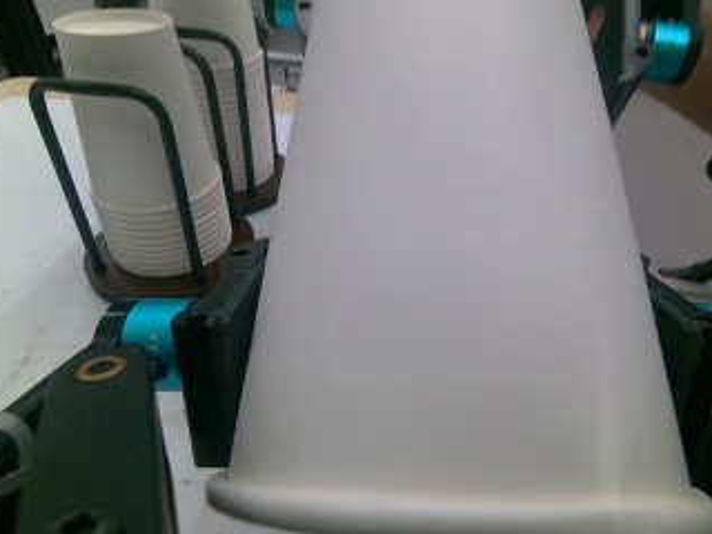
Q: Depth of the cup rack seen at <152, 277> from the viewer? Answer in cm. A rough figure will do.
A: about 30 centimetres
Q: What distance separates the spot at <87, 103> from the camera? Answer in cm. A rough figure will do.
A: about 25 centimetres
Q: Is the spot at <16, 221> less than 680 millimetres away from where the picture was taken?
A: yes
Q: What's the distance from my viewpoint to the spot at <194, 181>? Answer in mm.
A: about 283 millimetres
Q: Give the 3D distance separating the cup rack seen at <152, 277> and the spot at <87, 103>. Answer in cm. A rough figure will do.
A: about 10 centimetres
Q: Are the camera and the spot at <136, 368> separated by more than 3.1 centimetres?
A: yes
